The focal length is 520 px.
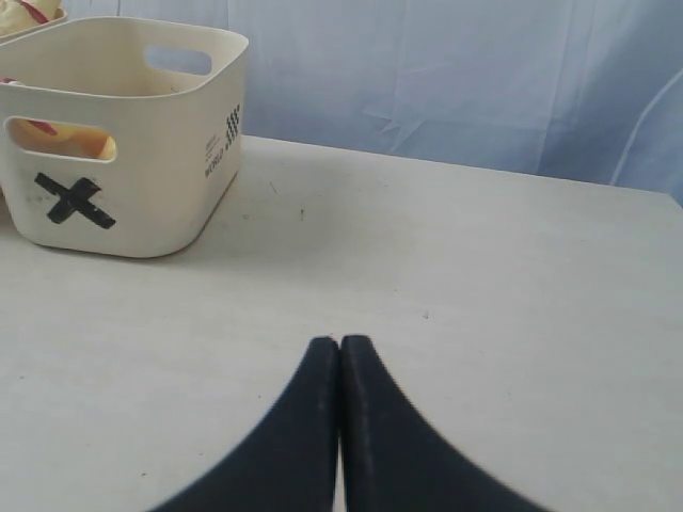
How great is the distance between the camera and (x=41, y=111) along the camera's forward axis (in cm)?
36.1

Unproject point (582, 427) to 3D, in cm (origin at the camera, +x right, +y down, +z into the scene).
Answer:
(15.4, 12.3, 33.8)

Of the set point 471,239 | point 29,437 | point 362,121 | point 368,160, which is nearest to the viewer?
point 29,437

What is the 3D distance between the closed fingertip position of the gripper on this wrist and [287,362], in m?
0.25

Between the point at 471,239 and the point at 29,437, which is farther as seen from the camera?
the point at 471,239

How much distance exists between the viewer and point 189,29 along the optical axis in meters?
0.56

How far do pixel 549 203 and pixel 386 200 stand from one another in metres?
0.19

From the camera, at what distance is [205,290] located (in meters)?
0.41

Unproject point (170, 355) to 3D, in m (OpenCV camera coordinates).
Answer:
(-0.114, 0.082, 0.354)

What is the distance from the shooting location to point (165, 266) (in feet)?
1.44

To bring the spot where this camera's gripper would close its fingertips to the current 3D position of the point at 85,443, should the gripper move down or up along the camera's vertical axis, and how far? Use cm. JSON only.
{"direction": "down", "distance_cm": 8.4}

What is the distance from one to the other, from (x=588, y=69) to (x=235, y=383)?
0.61 m

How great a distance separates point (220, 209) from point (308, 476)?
0.47m

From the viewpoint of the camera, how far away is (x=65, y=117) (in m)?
0.36

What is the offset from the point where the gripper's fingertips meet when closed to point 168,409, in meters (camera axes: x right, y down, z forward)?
(-0.103, 0.074, 0.198)

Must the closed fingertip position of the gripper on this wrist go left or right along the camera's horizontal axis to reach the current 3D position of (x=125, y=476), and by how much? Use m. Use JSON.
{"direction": "left", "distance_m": 0.113}

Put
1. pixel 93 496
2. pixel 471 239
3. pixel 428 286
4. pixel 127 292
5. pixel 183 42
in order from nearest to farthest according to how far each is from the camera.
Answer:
pixel 93 496
pixel 127 292
pixel 428 286
pixel 471 239
pixel 183 42

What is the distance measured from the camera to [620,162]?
2.445 ft

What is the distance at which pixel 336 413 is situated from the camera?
9.2 cm

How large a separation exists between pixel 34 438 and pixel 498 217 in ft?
1.50

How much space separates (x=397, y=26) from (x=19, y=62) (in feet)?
1.49

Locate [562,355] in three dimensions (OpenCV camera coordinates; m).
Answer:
(0.165, 0.090, 0.392)

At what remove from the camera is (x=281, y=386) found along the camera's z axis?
341 mm

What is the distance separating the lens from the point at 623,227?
22.59 inches

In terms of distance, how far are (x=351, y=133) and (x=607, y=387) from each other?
1.750 feet

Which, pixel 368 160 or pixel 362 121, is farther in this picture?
pixel 362 121

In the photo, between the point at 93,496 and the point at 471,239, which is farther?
the point at 471,239
